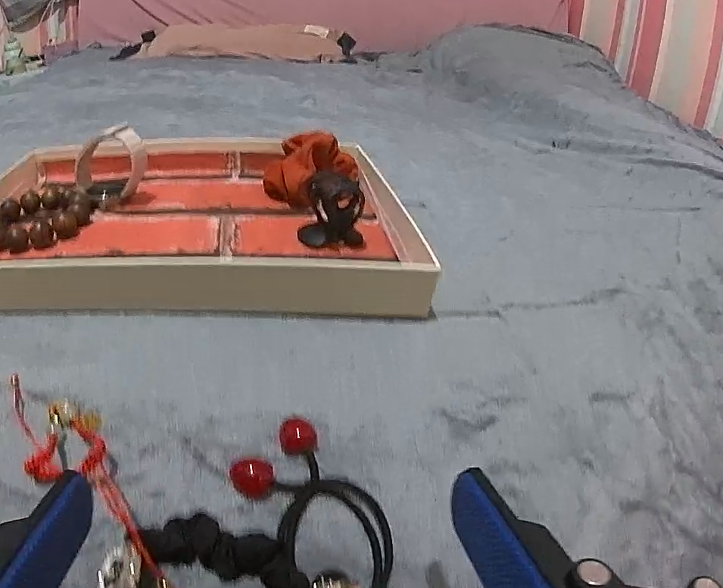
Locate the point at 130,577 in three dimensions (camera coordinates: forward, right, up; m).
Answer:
(0.108, -0.066, -0.085)

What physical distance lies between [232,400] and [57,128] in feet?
1.945

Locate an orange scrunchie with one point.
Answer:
(311,167)

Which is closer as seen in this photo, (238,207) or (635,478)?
(635,478)

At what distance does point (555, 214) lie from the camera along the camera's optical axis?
0.475m

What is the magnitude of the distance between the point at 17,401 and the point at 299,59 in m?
1.417

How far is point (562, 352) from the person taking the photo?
0.891 ft

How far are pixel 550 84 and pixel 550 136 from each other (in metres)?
0.252

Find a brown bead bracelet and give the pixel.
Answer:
(38, 222)

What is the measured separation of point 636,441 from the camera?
215 mm

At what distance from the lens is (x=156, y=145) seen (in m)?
0.407

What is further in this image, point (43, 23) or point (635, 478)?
point (43, 23)

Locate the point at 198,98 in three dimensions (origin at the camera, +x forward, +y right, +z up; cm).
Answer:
(72.1, -26.2, 34.2)

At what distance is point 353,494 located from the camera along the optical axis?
16.9cm

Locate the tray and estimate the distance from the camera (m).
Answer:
[177,298], 0.236 m

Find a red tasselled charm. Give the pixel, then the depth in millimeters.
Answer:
(63,449), 152 millimeters

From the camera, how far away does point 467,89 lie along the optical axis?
113.8cm

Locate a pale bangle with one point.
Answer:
(116, 167)

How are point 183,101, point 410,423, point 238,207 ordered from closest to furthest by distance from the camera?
point 410,423
point 238,207
point 183,101

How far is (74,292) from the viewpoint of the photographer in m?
0.219

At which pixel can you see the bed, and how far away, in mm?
(571, 336), 289 mm

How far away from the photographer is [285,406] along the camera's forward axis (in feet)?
0.663

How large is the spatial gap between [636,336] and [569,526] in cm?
18.3
